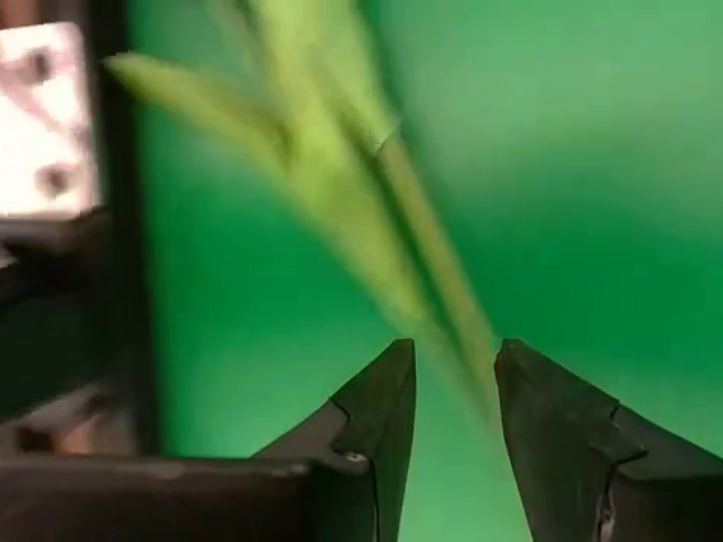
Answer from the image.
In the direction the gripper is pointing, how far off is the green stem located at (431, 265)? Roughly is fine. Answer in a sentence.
In the pointing direction, the distance still to close between the jaws and the green stem located at (431, 265) is 0.04 m.
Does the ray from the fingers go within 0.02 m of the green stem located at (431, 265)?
Yep.
